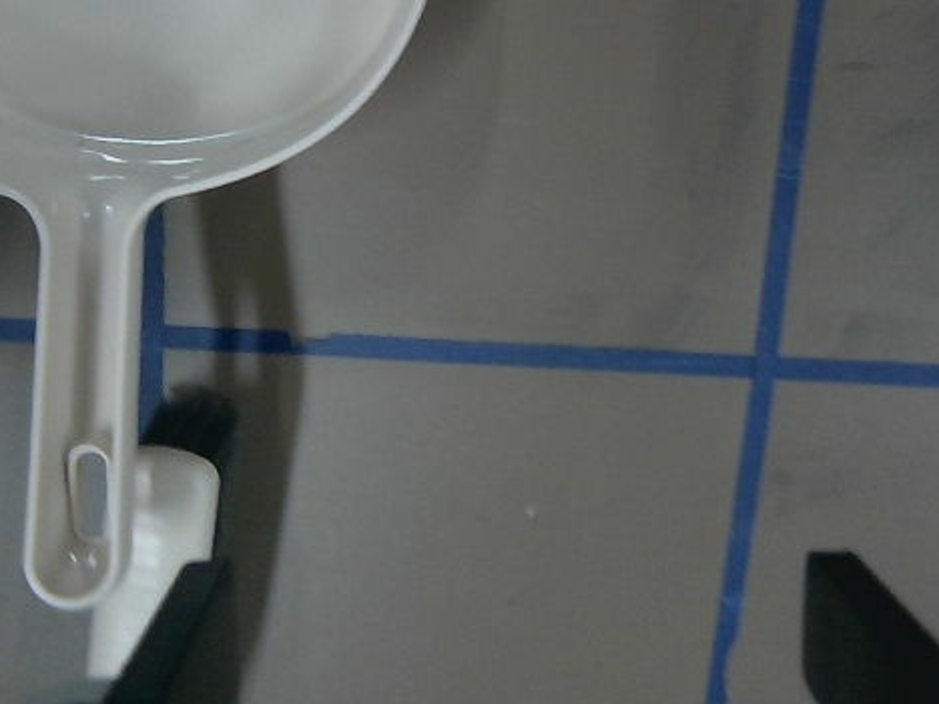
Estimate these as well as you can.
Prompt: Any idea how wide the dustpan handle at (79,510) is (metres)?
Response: about 0.029 metres

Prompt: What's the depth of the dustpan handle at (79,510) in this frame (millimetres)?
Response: about 295 millimetres

